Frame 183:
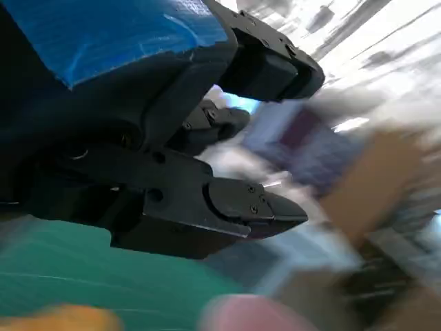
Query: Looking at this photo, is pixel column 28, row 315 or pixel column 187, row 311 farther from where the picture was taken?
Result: pixel column 187, row 311
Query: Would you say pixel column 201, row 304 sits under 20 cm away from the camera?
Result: no
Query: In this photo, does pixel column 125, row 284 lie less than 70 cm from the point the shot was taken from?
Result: yes
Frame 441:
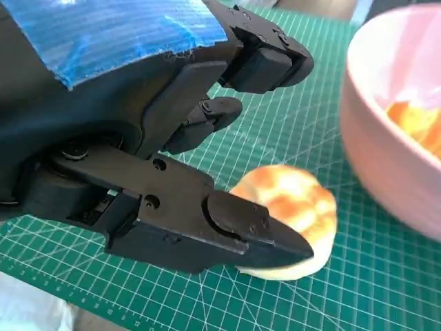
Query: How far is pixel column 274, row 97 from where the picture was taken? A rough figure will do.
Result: approx. 27 cm
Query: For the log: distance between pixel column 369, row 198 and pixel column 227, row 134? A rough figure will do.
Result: approx. 13 cm
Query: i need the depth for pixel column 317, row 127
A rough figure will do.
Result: approx. 25 cm
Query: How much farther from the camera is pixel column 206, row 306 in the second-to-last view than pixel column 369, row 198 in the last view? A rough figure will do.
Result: 16 cm
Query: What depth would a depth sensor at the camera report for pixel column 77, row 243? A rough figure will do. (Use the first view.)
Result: approx. 33 cm
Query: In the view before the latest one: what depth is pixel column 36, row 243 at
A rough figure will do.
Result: approx. 30 cm
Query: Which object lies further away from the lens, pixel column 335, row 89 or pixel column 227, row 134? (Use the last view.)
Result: pixel column 335, row 89
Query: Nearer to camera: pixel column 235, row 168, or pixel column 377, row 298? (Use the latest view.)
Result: pixel column 377, row 298
